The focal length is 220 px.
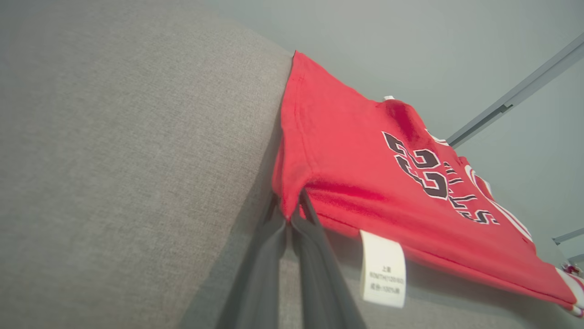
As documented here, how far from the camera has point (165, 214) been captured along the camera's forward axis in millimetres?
116

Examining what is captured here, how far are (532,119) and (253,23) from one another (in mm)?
923

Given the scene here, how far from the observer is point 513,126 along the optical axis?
0.719 meters

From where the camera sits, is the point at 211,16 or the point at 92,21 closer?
the point at 92,21

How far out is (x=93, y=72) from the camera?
0.485 ft

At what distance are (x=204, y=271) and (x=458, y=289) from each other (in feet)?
0.659

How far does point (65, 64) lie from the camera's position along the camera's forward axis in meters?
0.142

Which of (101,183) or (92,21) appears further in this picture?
(92,21)

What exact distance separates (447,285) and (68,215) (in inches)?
9.90

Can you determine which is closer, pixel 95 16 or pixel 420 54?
pixel 95 16

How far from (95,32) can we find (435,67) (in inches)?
29.69

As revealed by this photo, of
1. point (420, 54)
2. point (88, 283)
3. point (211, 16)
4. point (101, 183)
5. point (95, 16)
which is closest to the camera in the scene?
point (88, 283)

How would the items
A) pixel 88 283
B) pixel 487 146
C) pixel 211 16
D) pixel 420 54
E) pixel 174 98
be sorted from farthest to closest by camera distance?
pixel 487 146
pixel 420 54
pixel 211 16
pixel 174 98
pixel 88 283

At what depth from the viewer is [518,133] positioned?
0.731 m

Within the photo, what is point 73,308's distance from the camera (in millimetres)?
84

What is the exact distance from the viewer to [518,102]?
2.178 ft

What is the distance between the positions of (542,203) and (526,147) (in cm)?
37.1

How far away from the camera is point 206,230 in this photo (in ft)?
0.398

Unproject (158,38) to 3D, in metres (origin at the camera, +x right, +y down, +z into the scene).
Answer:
(-0.124, -0.127, 0.202)

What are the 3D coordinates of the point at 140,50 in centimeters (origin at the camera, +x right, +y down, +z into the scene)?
(-12.6, -10.3, 18.0)

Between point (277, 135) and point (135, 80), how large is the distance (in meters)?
0.112

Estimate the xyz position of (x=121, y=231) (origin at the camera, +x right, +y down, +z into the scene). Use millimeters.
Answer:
(-81, 27, 104)

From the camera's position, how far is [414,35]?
0.578m
